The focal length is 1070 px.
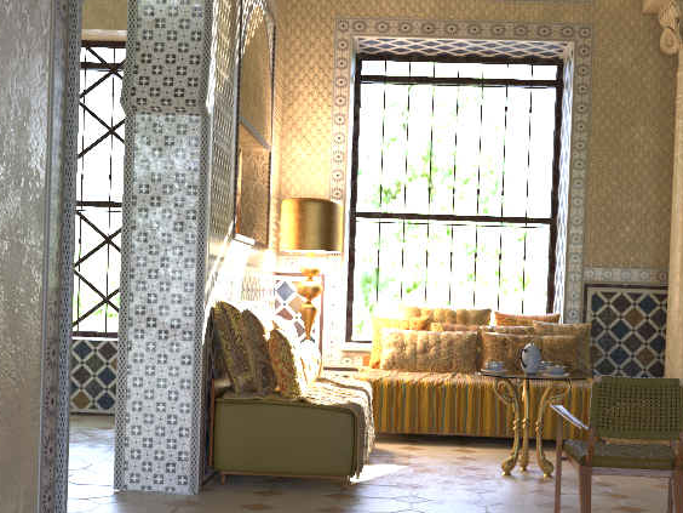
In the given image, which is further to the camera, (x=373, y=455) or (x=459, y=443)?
(x=459, y=443)

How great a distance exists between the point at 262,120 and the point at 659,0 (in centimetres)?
506

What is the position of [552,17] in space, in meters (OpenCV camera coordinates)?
(2.67, -3.00, 13.70)

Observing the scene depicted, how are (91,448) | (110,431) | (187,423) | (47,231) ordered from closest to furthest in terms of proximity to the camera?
(47,231), (187,423), (91,448), (110,431)

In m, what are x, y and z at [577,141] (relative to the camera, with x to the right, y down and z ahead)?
(2.98, -1.45, 13.61)

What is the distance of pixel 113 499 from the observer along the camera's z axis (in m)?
8.43

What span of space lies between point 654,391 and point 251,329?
3634mm

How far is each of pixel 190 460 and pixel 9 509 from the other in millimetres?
4112

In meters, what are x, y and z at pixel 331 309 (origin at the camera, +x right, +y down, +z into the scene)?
(-0.13, 0.69, 13.73)

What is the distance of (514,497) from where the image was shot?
29.7 ft

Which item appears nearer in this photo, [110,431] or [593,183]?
[110,431]

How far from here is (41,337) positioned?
16.5 feet

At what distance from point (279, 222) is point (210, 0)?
17.2 feet

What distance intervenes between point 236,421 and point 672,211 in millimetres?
6449

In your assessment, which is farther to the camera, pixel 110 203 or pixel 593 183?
pixel 110 203

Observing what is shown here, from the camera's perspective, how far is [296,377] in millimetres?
9284

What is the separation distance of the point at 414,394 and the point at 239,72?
427 cm

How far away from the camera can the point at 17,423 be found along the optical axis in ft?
15.6

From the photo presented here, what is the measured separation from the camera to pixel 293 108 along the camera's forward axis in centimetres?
1387

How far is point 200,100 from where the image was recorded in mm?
8668

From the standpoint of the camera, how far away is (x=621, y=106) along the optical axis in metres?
13.6

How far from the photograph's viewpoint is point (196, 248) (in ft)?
28.8

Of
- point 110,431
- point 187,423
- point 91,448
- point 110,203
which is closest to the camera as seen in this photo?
point 187,423
